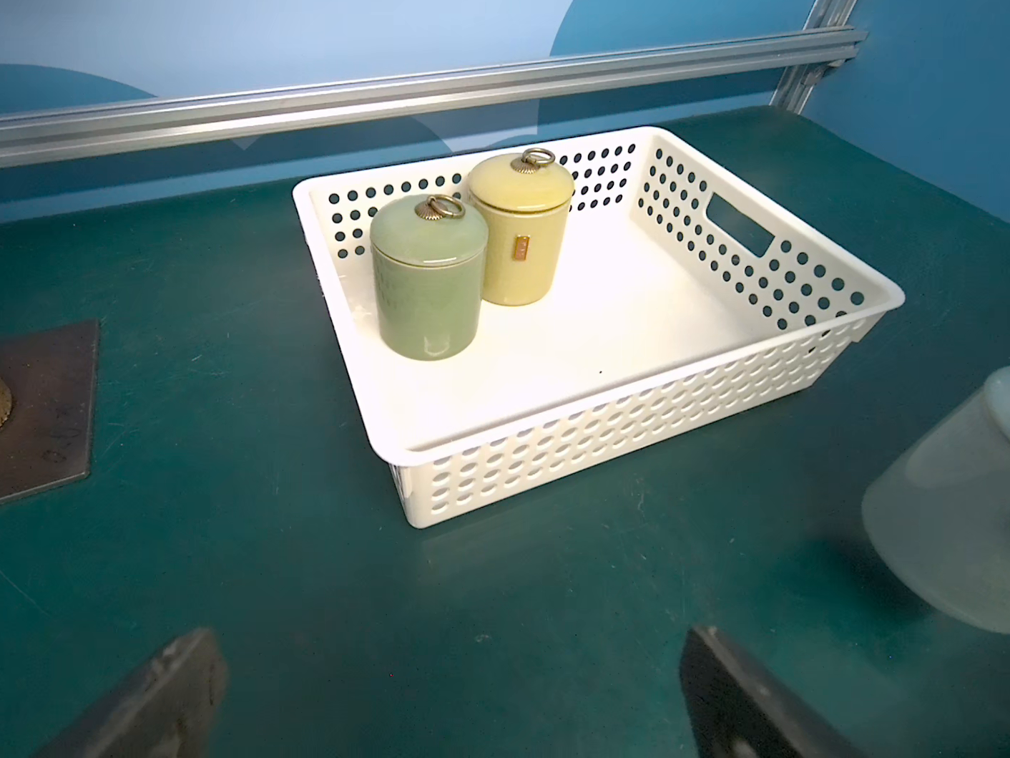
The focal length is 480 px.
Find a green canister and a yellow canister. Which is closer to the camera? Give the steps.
Green canister: pixel (426, 234), depth ≈ 30.3 cm
Yellow canister: pixel (521, 187), depth ≈ 34.0 cm
Depths: 30.3 < 34.0
Closer: green canister
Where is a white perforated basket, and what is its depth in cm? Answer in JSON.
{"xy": [674, 330], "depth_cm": 37.8}
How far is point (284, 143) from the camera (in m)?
0.508
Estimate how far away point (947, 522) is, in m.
0.206
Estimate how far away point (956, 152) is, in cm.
55.9
